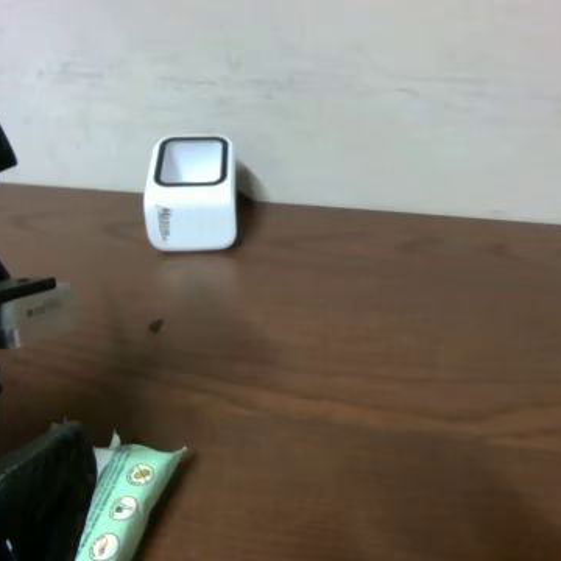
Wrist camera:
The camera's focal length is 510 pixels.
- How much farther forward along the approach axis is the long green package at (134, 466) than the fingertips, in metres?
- 0.119 metres or so.
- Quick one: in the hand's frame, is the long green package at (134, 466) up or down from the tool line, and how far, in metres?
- The gripper should go 0.121 metres down.
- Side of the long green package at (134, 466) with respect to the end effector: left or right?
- Hmm, left.
